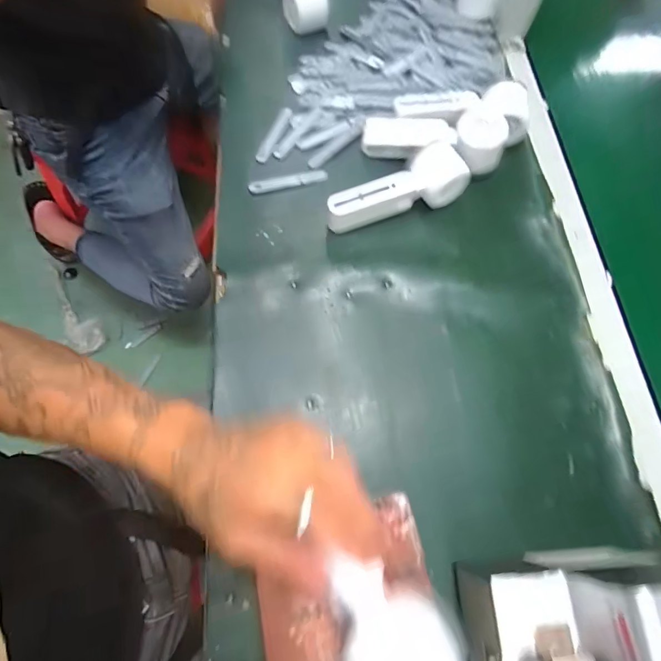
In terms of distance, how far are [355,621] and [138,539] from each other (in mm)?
308

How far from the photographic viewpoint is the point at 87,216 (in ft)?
3.35

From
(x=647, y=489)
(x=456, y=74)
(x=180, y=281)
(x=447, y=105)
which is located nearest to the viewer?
(x=647, y=489)

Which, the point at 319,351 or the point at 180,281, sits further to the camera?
the point at 180,281

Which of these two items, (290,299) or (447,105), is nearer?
(290,299)

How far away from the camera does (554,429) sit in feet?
1.38

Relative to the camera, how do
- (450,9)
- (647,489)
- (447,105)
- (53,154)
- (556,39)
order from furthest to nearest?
(556,39) → (53,154) → (450,9) → (447,105) → (647,489)

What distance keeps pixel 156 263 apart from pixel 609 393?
0.84 metres

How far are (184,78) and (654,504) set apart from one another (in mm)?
1011

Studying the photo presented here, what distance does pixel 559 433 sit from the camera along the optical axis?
1.372ft

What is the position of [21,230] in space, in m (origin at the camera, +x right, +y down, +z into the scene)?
(-1.044, -0.337, 1.432)

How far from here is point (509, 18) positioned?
627 mm

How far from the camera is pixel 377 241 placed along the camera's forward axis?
0.49 m

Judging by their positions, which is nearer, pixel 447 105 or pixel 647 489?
pixel 647 489

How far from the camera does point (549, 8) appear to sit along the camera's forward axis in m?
1.27

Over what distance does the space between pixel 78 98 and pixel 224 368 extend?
76.8cm

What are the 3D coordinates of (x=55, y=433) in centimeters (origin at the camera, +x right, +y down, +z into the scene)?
(-21.2, 7.9, 32.6)

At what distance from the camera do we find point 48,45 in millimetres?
711

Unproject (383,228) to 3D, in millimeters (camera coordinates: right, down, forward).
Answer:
(62, -119, 494)

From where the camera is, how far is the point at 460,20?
0.64 m

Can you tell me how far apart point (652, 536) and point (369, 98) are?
1.869ft

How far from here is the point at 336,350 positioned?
1.482ft

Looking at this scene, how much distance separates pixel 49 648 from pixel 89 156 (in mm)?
706
